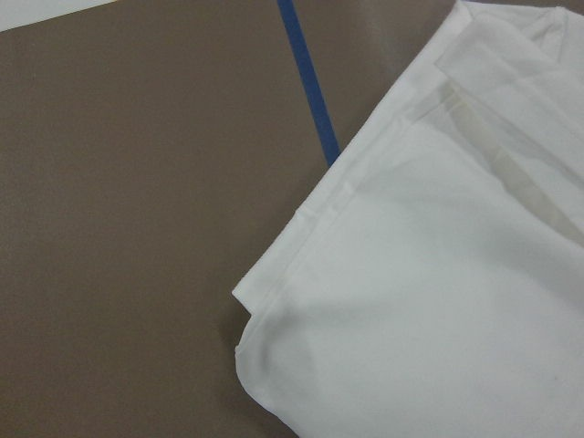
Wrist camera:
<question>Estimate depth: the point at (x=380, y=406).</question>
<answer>229 mm.</answer>
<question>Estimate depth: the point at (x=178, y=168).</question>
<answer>275 mm.</answer>
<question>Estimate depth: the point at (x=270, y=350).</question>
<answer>235 mm.</answer>
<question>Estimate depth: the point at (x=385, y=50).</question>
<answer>287 mm.</answer>
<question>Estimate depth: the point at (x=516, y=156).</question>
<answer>261 mm.</answer>
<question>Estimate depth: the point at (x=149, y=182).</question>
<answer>274 mm.</answer>
